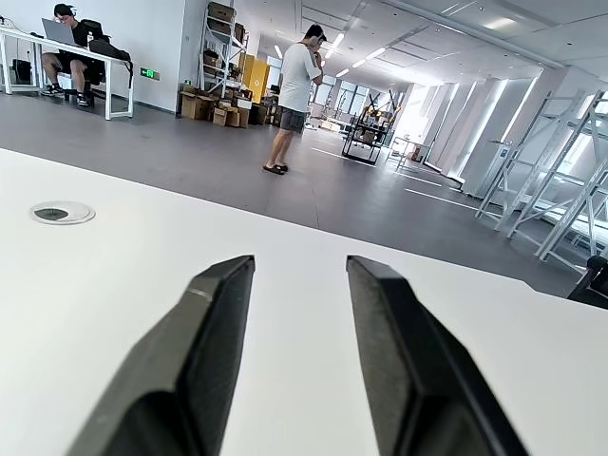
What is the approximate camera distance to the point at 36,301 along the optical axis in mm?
230

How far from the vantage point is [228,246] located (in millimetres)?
371

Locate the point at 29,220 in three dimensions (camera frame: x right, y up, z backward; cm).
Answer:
(-30.5, 2.6, -31.9)

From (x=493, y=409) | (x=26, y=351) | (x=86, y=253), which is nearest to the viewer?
(x=493, y=409)

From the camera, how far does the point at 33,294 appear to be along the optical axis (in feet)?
0.773

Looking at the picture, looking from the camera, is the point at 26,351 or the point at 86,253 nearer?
the point at 26,351

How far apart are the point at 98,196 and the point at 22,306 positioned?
22.0 centimetres

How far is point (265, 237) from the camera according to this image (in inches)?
16.43

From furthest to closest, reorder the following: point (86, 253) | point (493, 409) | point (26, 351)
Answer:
point (86, 253)
point (26, 351)
point (493, 409)

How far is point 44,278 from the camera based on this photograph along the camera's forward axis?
0.830 ft

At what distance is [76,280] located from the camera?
0.260 m

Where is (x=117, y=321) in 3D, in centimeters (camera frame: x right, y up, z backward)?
(-15.1, -6.3, -23.4)

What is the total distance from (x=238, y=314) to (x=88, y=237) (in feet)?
1.069

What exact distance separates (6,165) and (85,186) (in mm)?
119

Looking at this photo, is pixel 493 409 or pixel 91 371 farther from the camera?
pixel 91 371

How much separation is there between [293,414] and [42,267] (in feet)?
0.851

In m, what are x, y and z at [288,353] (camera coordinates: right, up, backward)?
(-0.013, -0.096, -0.251)

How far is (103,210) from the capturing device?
0.371 metres

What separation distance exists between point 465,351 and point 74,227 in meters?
0.399

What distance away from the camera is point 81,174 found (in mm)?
443

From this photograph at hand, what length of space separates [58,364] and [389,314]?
0.233 m

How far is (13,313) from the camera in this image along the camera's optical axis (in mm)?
215
